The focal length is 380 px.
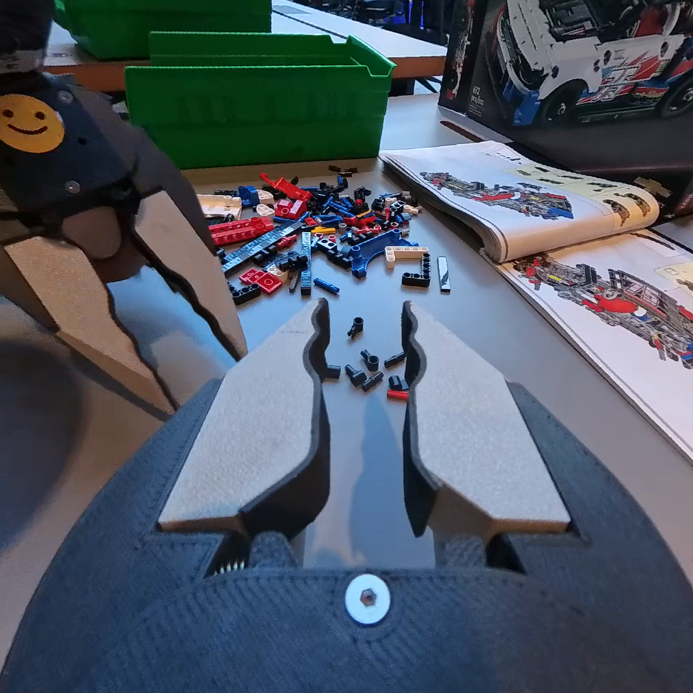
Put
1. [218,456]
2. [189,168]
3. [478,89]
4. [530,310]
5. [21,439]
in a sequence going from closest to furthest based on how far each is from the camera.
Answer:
1. [218,456]
2. [21,439]
3. [530,310]
4. [189,168]
5. [478,89]

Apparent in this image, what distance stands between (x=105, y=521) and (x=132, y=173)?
0.603ft

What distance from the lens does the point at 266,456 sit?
7.5cm

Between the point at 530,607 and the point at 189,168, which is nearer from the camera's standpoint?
the point at 530,607

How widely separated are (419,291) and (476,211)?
107 millimetres

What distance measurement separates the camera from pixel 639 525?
0.199 ft

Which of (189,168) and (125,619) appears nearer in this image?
(125,619)

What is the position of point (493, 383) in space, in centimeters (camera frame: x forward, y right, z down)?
(9.2, 3.8, 0.9)

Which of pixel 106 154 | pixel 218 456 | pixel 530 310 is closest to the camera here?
pixel 218 456

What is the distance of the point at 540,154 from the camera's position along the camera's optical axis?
20.39 inches

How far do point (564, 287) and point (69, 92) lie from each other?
338 mm

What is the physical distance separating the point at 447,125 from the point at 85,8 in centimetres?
51.1

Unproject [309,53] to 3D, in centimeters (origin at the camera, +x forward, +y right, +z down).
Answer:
(55.2, -5.1, -43.3)

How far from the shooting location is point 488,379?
9.3 cm

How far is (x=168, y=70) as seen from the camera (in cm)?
37.4

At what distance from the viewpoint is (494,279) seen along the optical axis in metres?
0.315

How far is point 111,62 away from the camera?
0.541 metres

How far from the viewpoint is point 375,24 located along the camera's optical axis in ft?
10.565

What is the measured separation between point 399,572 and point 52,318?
0.189 metres

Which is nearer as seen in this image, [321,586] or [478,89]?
[321,586]

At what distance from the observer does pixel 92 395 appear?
23.5cm

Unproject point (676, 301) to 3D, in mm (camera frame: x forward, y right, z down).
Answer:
(288, 269, -37)

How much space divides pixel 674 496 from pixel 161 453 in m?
0.244
